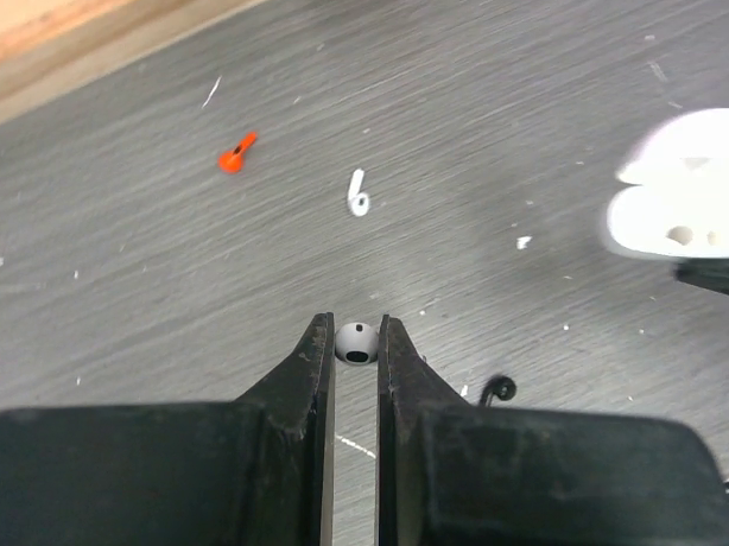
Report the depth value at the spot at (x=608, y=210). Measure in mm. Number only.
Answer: 314
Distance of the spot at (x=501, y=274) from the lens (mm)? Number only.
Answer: 312
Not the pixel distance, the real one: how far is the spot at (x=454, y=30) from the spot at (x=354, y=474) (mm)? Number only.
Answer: 312
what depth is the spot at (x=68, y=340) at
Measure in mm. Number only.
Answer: 315
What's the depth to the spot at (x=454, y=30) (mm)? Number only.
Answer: 328
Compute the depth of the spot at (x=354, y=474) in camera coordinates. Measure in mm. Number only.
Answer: 303
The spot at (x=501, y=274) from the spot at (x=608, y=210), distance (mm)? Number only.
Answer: 85
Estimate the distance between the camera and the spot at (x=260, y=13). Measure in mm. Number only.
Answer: 331
